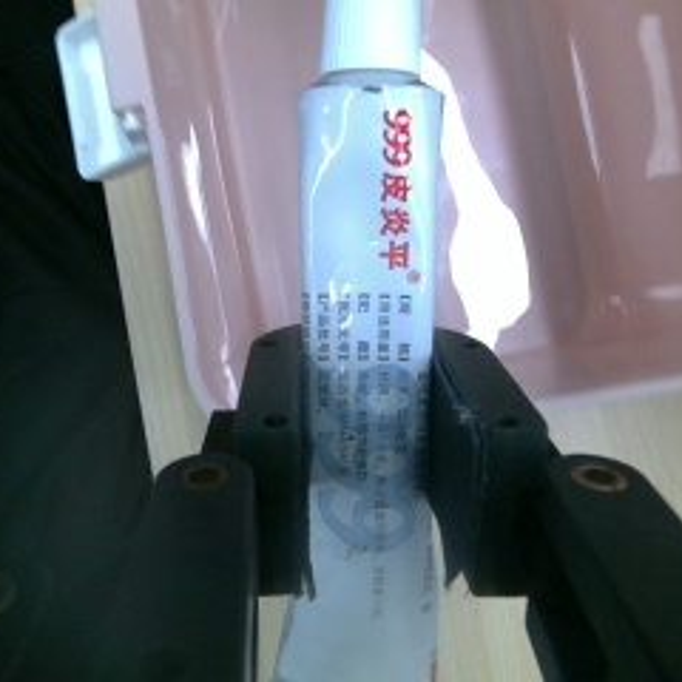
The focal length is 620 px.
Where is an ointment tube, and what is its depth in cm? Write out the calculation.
Location: (367, 427)
Edge pixels: (306, 340), (431, 341)
Size in pixels = √((431 - 306)² + (341 - 340)²) = 125 px
Physical size ≈ 1.9 cm
Depth = focal length × physical size / size in pixels = 620 × 1.9 / 125 = 9.4 cm
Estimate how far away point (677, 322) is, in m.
0.271
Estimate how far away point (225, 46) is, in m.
0.281
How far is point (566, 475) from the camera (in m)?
0.071
